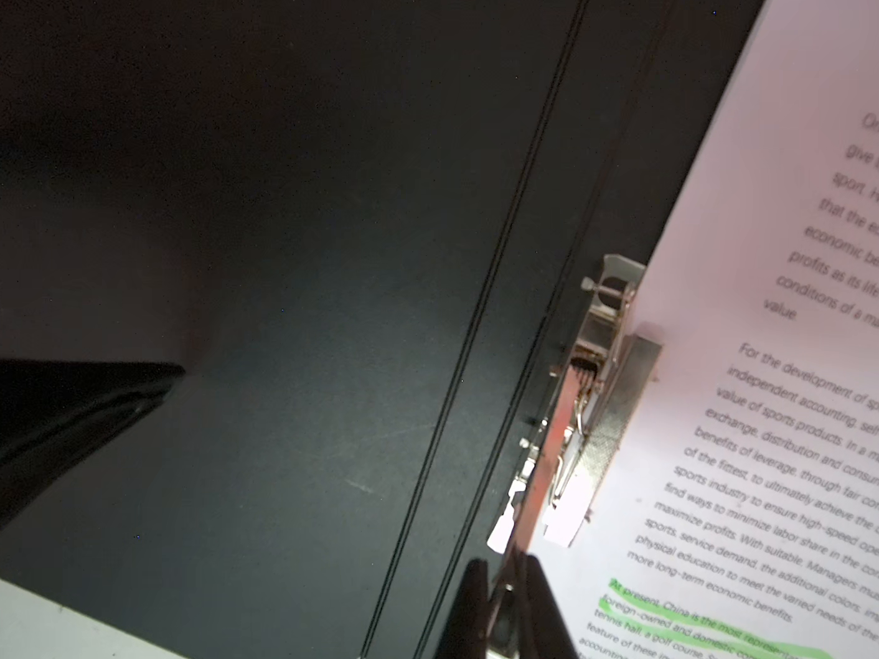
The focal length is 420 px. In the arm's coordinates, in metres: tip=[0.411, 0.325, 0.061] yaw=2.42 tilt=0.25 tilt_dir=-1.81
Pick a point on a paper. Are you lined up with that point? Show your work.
Paper: at (846, 544)
Where the gripper would land: (509, 471)
Gap right in the picture ~ 0.107 m
Gap up in the picture ~ -0.019 m
Picture right, in the arm's axes = (cos(yaw), sin(yaw)) = (cos(2.42), sin(2.42)) = (-0.751, 0.661)
Picture up, in the arm's axes = (-sin(yaw), cos(yaw)) = (-0.661, -0.751)
Move = gap right * picture right + gap up * picture up = 0.107 * (-0.751, 0.661) + (-0.019) * (-0.661, -0.751) = (-0.068, 0.085) m
New position = tip + move = (0.411, 0.325) + (-0.068, 0.085) = (0.343, 0.410) m
Length of the move = sqrt((-0.068)**2 + 0.085**2) = 0.109 m
Lined up (within 0.02 m)? 0.109 >= 0.02, so no
